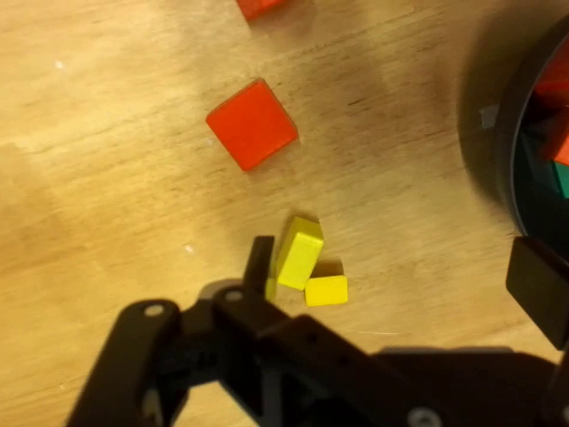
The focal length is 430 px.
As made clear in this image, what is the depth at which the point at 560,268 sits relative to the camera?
0.126m

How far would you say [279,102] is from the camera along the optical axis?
24.0cm

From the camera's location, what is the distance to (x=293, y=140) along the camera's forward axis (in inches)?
9.57

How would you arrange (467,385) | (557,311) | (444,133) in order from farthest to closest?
(444,133), (557,311), (467,385)

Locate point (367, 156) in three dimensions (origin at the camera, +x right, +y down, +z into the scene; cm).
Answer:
(5.3, -3.6, 27.3)

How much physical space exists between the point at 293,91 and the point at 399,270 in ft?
0.465

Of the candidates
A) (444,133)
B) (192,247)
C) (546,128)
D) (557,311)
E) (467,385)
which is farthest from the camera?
(192,247)

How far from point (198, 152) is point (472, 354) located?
0.212 m

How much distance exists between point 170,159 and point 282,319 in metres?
0.193

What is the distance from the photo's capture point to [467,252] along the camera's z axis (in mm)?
297

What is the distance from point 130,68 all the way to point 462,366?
0.235m

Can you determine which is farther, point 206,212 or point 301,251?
point 206,212

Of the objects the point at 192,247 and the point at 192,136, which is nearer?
the point at 192,136

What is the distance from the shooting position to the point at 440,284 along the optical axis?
0.306m

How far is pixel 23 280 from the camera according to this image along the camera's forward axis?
29.8cm

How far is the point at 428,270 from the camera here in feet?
0.989

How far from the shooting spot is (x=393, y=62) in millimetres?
253

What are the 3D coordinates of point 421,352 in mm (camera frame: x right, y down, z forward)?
(31, 31, 95)

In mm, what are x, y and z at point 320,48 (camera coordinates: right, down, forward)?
(21, -95, 250)

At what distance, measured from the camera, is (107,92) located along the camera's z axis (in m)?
0.258

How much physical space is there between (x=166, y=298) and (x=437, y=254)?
19.0 centimetres

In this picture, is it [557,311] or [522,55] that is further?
[522,55]

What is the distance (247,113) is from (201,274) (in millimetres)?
119
